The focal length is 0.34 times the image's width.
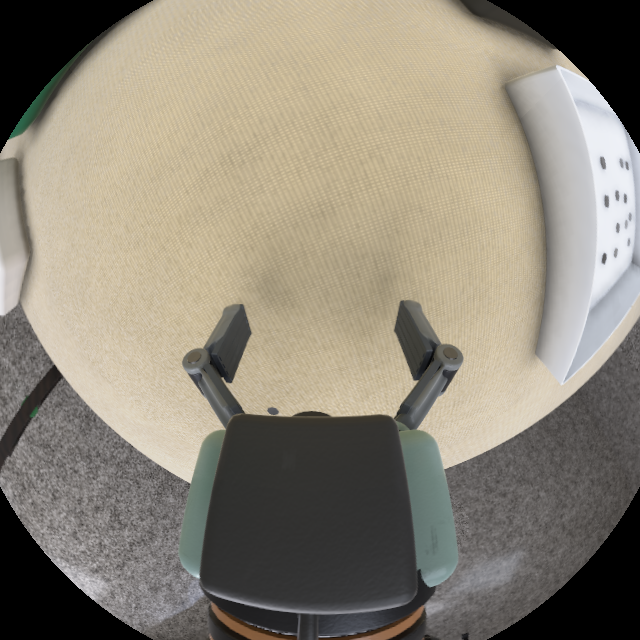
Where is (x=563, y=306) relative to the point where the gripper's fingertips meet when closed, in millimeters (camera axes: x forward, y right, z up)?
(-10, 261, 12)

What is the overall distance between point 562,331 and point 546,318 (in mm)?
31

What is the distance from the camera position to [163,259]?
0.490 feet

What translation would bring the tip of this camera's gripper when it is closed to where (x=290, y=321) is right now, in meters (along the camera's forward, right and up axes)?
(0.044, -0.026, -0.003)

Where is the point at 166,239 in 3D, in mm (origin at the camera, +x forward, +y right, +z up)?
(140, -127, 67)

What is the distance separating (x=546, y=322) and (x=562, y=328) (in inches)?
1.20

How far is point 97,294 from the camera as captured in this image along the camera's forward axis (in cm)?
16.4

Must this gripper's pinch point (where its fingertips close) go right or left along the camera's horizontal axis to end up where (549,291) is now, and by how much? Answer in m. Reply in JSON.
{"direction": "right", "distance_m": 0.258}

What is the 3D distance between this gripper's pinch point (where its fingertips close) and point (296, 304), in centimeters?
4.2

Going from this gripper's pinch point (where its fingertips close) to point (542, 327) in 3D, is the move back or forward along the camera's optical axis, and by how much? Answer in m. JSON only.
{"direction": "forward", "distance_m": 0.038}

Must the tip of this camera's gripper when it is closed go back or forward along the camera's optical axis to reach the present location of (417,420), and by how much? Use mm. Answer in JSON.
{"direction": "back", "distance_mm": 64}

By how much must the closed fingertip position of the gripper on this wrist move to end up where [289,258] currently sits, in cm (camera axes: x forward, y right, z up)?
(1.6, -2.3, 4.3)

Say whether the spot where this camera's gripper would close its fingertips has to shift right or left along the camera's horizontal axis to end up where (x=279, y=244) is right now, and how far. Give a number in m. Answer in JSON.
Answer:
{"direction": "left", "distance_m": 0.030}

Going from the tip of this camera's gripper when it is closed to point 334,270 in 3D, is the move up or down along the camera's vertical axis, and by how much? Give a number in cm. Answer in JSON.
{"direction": "up", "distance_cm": 3.4}

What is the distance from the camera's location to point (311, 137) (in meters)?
0.107

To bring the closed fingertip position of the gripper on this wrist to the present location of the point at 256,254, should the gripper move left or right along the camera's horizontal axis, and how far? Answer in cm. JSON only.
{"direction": "left", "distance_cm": 4.8}

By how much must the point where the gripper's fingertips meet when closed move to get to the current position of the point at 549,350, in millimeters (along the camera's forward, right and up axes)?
(29, 295, -42)

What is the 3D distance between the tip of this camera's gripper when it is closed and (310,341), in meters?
0.059

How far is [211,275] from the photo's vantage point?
15.9 centimetres

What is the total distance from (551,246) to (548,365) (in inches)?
6.41
